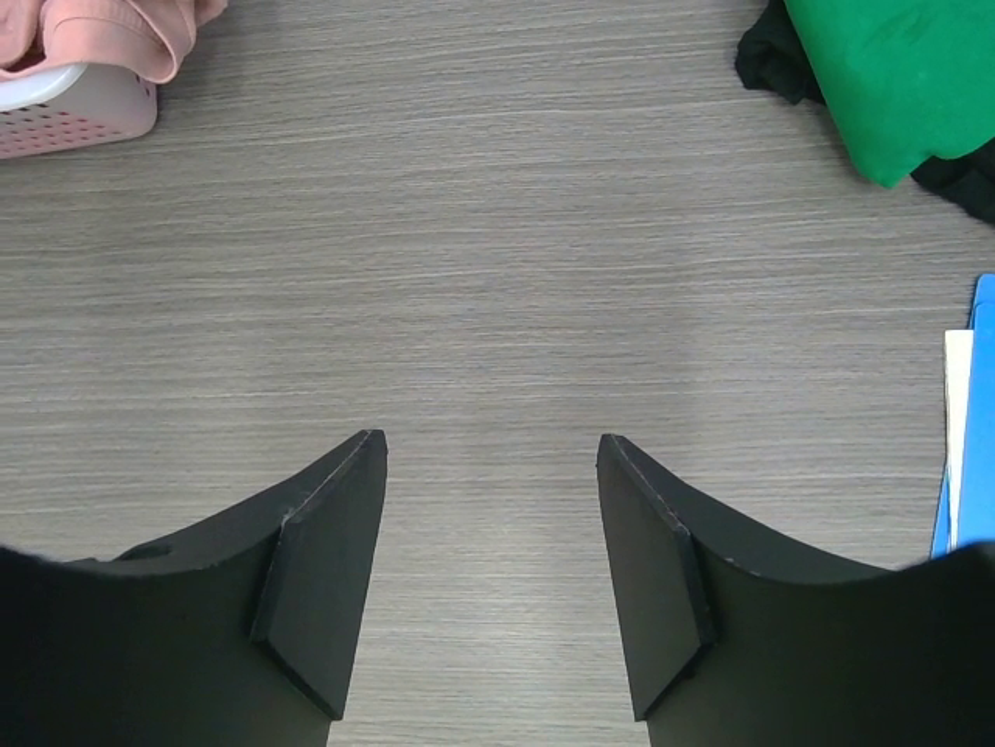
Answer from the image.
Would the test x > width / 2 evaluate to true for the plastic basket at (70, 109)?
No.

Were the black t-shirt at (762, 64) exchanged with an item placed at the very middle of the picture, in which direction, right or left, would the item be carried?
Right.

